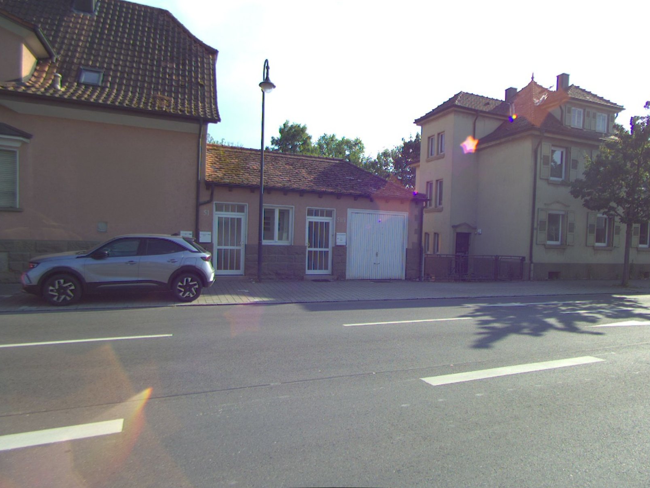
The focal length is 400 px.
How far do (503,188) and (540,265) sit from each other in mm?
3850

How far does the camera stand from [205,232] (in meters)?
13.1

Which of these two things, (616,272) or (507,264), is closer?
(507,264)

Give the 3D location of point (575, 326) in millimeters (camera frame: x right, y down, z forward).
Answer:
(4961, 1574, 7737)

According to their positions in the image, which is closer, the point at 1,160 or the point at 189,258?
the point at 189,258

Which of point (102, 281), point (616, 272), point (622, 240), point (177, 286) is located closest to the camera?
point (102, 281)

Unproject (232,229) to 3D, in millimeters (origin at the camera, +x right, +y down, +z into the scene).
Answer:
(-3102, -453, 13664)

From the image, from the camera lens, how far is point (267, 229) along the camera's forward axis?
15984 mm

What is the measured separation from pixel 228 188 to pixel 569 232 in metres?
15.9

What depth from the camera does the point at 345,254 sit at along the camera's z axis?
14911mm

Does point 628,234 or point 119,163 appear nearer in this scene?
point 119,163

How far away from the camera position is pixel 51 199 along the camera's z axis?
11.7m

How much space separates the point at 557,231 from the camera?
18750 mm

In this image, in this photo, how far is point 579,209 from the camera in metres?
19.0

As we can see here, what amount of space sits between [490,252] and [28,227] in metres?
18.6

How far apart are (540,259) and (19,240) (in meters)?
19.8

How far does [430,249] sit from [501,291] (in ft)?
28.0

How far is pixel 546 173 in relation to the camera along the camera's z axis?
18.2 m

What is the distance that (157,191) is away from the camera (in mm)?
12632

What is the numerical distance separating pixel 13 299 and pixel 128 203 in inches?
159

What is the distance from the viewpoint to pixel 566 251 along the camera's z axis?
739 inches

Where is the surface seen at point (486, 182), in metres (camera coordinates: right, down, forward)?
(8.26, -3.00, 20.20)

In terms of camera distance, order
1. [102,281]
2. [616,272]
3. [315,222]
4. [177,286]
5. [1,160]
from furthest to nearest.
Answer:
1. [616,272]
2. [315,222]
3. [1,160]
4. [177,286]
5. [102,281]
